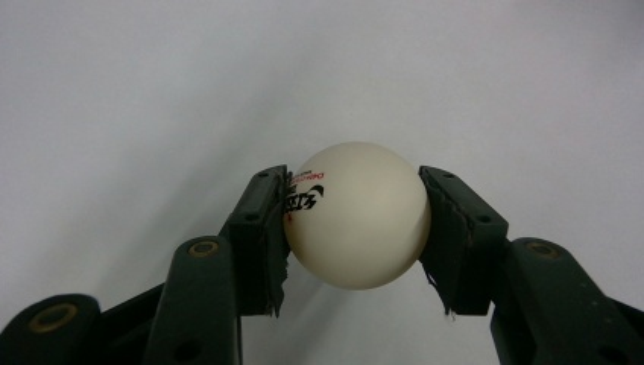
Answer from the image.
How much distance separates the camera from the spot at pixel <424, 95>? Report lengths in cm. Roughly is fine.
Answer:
17cm
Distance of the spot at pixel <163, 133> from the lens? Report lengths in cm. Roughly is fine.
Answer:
15cm
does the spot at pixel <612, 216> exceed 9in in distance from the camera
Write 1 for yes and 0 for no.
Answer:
0
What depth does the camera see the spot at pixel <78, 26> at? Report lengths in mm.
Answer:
160mm
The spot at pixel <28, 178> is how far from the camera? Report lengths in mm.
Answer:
145mm
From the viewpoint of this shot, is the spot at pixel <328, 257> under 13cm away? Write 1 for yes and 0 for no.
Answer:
1
